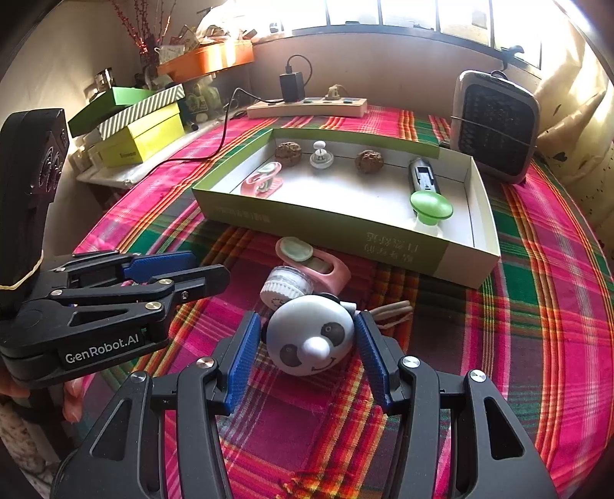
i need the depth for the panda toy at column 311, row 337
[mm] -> 105 millimeters
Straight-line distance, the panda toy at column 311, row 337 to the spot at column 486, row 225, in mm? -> 145 millimeters
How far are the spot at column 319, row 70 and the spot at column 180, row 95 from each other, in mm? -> 353 millimeters
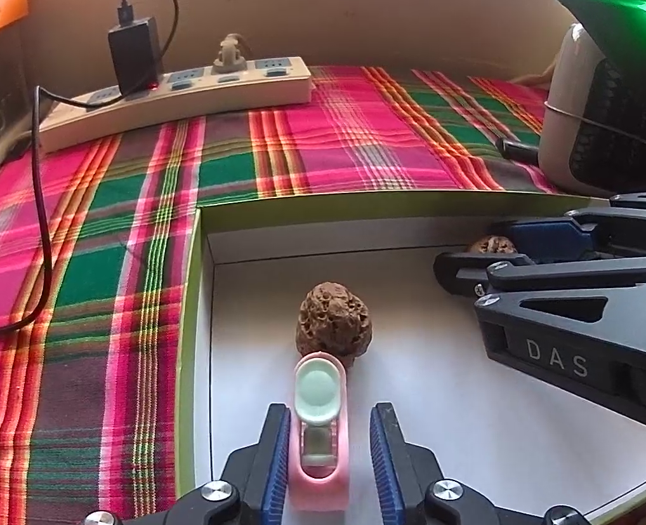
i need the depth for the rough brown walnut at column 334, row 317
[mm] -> 127 millimeters
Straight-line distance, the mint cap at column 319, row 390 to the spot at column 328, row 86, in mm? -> 327 millimeters
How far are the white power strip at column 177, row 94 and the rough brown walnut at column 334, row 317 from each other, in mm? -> 261 millimeters
